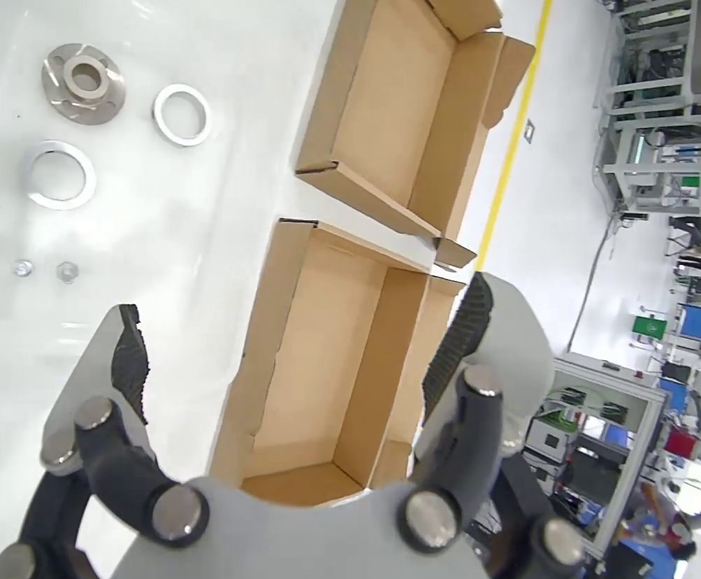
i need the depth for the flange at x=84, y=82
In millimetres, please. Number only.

214

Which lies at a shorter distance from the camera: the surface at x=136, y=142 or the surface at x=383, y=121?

surface at x=136, y=142

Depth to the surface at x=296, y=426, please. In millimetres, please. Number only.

439

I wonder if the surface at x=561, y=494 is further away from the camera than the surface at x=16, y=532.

yes

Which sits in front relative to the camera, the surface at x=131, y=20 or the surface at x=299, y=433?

surface at x=131, y=20

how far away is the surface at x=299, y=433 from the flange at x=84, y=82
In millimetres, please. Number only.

432

